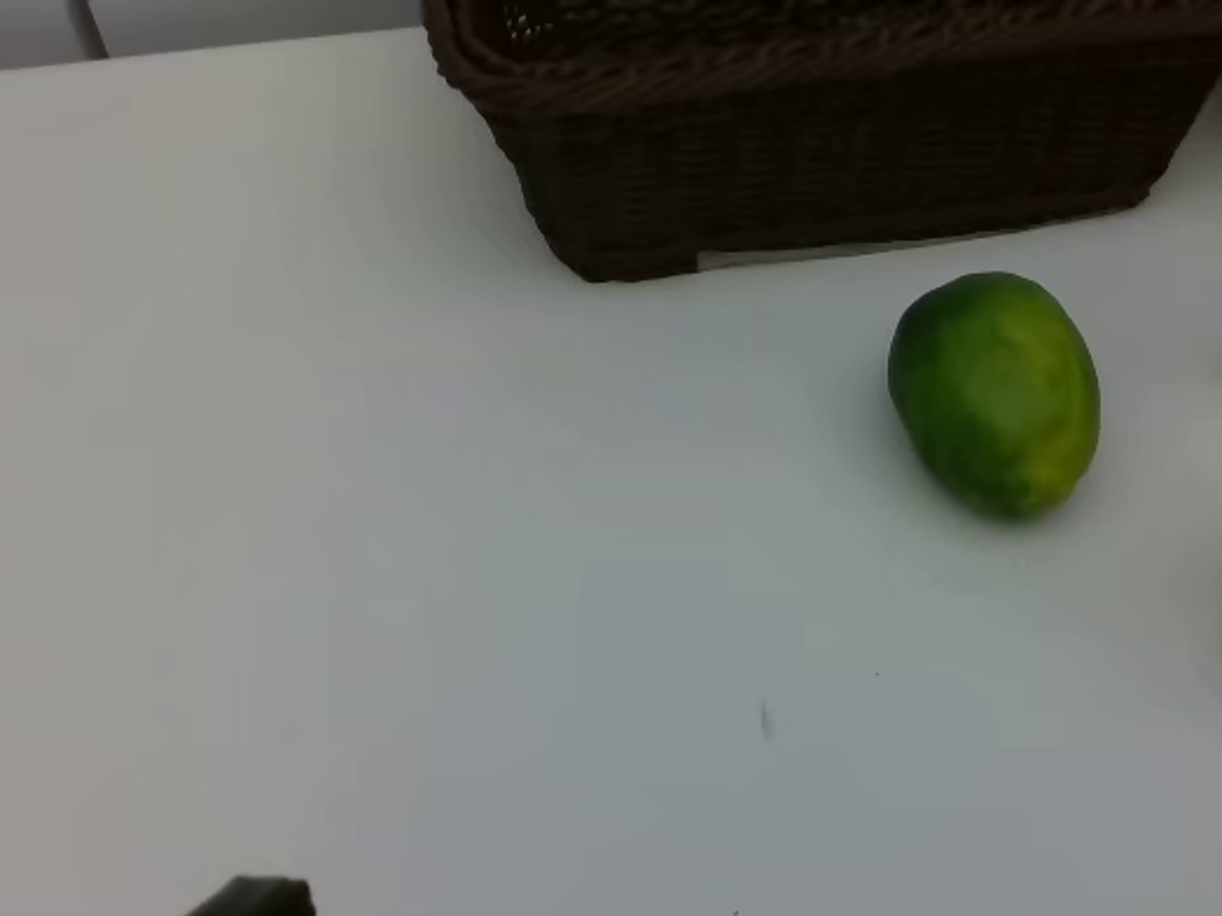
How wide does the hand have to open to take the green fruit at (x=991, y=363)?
The green fruit at (x=991, y=363) has a width of 6.0 centimeters.

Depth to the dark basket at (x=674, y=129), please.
Looking through the camera, the dark basket at (x=674, y=129) is about 47.0 centimeters away.

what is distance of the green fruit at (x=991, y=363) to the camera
The camera sees the green fruit at (x=991, y=363) at a depth of 44.1 centimeters.

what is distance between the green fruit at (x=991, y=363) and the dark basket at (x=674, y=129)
A string stretched from the green fruit at (x=991, y=363) to the dark basket at (x=674, y=129) would measure 13.2 centimeters.

